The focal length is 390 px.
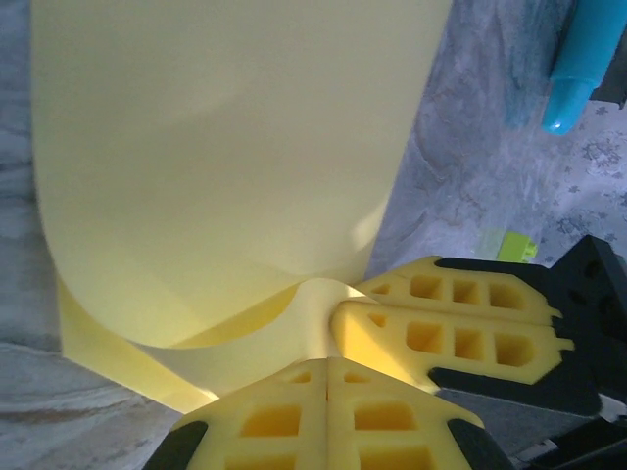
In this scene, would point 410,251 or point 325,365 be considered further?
point 410,251

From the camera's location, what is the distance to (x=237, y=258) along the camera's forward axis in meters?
0.09

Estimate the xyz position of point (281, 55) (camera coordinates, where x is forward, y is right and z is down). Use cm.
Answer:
(8.1, -0.8, -3.8)

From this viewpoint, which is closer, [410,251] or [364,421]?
[364,421]

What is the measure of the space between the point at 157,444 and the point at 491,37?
196 mm

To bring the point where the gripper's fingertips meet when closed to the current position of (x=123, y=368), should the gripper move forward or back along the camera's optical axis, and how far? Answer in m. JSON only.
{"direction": "back", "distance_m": 0.019}

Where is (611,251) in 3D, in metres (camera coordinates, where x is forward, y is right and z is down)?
(0.136, 0.105, 0.006)

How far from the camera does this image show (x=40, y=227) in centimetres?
5.6

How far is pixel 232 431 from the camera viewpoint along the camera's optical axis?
0.201 ft

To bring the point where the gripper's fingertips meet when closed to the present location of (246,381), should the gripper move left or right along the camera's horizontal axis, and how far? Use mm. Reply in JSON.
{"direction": "left", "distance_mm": 20}

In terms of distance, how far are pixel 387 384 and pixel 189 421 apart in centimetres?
3.7

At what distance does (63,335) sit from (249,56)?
0.197 ft

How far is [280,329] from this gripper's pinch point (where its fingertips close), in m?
0.02

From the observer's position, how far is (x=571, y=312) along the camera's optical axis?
0.373 feet

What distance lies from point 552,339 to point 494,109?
14.0 cm

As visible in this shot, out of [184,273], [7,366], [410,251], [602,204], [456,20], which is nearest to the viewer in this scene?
[7,366]

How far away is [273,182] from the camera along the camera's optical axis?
90mm

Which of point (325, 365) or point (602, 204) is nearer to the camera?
point (325, 365)

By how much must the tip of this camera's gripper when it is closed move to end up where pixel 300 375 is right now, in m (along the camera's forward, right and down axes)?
(-0.012, -0.005, -0.005)

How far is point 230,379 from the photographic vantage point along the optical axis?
0.315ft

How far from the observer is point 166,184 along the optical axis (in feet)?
0.23

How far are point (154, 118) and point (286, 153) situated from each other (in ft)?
0.11

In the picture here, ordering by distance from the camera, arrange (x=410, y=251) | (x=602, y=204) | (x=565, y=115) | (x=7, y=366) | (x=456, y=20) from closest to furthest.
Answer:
(x=7, y=366), (x=456, y=20), (x=410, y=251), (x=565, y=115), (x=602, y=204)

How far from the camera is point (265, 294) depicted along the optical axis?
0.329 ft

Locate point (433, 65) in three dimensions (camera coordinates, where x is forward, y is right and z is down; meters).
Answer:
(0.134, 0.041, -0.060)

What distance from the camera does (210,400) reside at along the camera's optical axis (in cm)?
9.5

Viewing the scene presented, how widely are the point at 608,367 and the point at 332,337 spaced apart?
0.08 m
